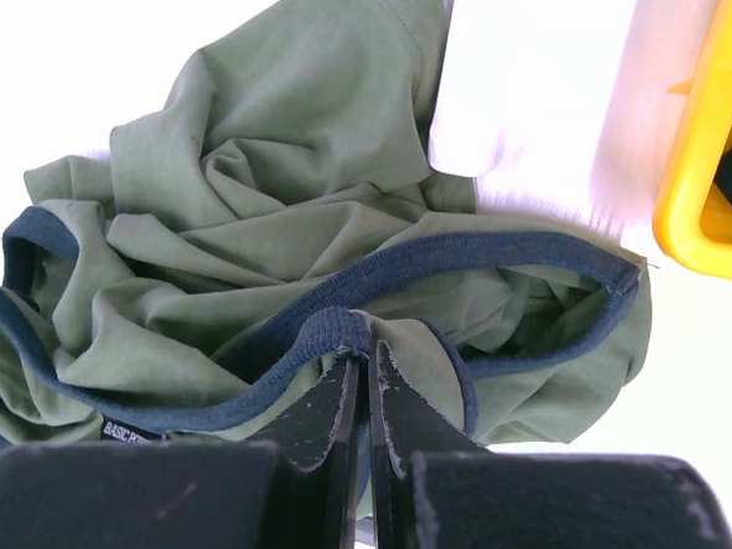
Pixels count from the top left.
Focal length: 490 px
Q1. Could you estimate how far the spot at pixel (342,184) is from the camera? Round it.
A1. 8 inches

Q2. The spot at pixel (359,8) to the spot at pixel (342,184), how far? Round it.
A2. 3 inches

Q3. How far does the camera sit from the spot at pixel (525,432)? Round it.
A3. 9 inches

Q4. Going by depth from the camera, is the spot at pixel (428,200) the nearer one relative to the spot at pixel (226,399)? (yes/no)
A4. No

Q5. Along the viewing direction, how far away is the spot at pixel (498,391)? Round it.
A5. 9 inches

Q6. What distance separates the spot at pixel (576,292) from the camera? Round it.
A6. 8 inches

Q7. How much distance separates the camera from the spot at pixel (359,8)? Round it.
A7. 8 inches

